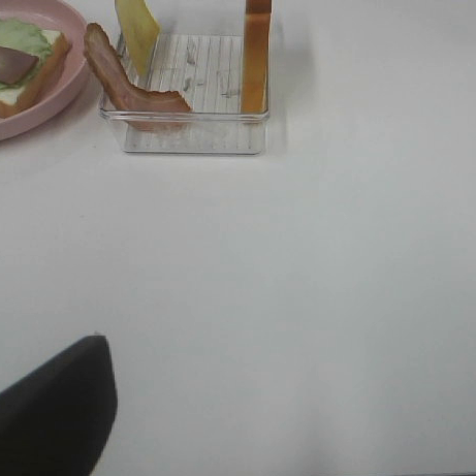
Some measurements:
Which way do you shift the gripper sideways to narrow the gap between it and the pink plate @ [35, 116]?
left
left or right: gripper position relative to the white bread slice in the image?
right
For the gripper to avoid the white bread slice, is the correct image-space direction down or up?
down
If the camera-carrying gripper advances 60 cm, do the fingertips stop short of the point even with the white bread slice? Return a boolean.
false
